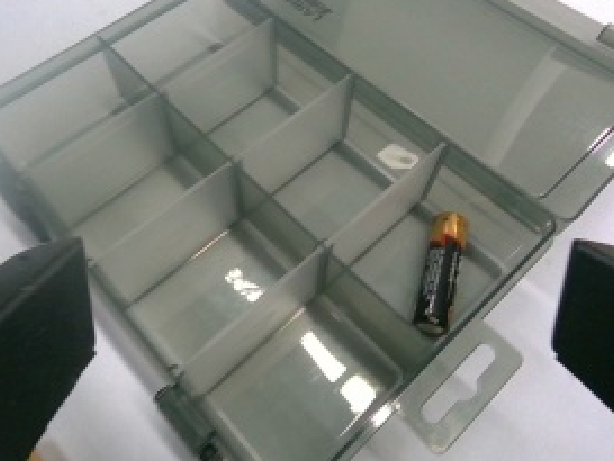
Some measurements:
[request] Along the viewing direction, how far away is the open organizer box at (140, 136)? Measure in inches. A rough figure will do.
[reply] Around 8 inches
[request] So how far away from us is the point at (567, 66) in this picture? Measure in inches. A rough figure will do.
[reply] Around 10 inches
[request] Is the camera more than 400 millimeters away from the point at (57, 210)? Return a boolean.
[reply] False
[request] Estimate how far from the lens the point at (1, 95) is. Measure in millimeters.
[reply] Around 196 millimeters
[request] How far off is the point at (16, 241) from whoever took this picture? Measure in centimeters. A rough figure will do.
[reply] Around 21 centimeters
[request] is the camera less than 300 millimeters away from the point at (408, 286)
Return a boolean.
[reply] True
